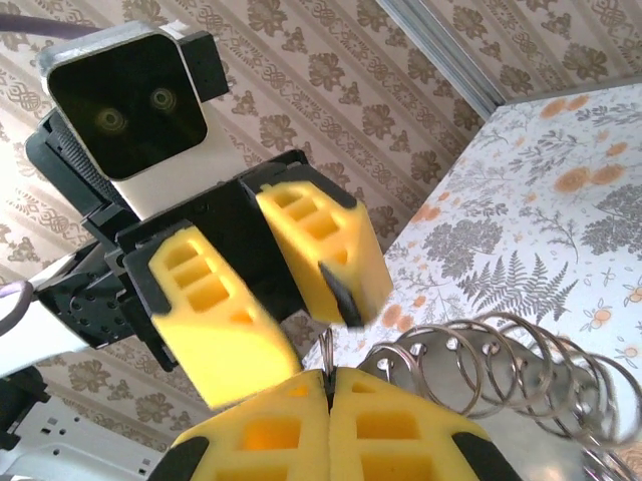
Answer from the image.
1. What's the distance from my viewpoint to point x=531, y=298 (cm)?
42.6 cm
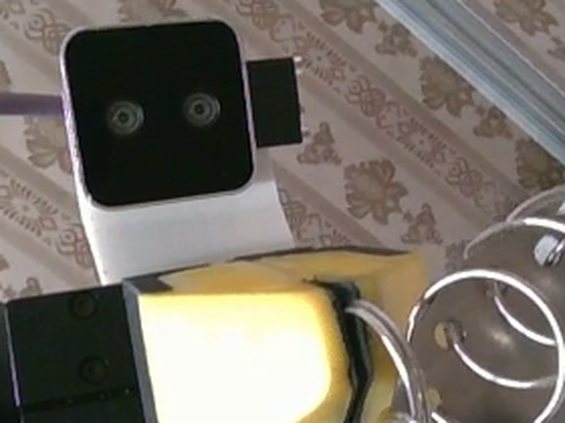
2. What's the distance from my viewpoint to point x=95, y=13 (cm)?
74.3 cm
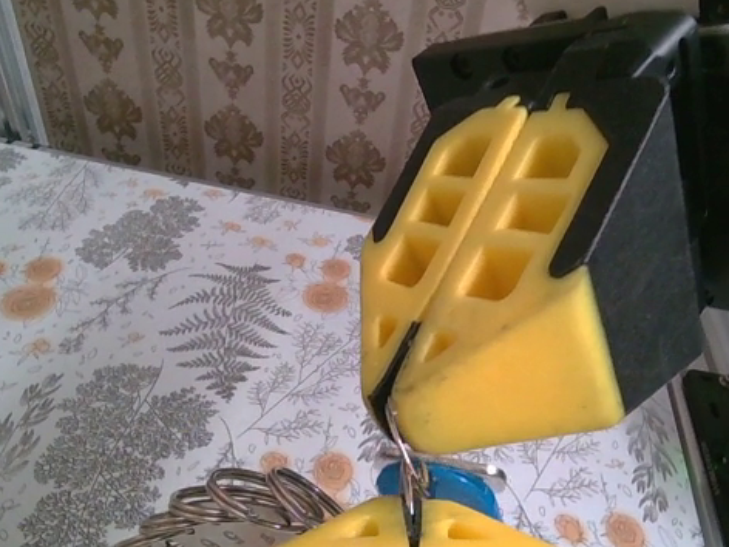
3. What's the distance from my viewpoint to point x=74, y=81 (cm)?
70.3 cm
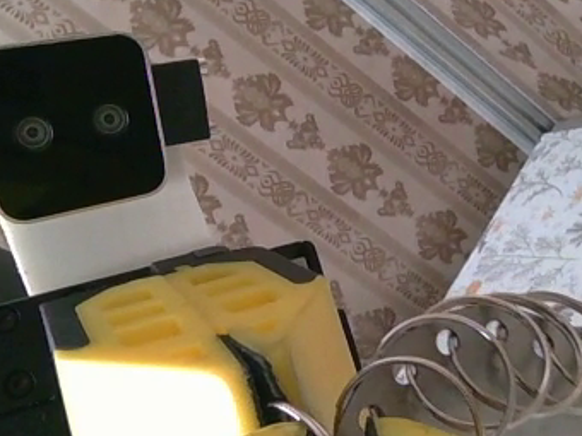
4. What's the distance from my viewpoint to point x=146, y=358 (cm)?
10.6 cm
